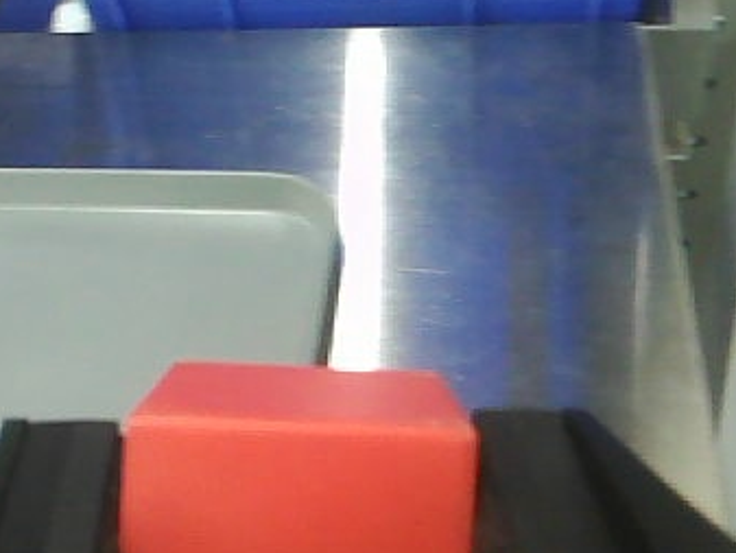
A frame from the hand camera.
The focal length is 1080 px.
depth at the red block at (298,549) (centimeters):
10.3
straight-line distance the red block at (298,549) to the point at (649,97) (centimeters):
45.0
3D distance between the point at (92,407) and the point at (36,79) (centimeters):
24.7
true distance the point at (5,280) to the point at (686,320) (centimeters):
27.7
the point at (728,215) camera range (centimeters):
94.2
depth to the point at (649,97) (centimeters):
51.7
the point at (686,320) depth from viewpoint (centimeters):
41.5
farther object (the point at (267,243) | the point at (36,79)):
point at (36,79)
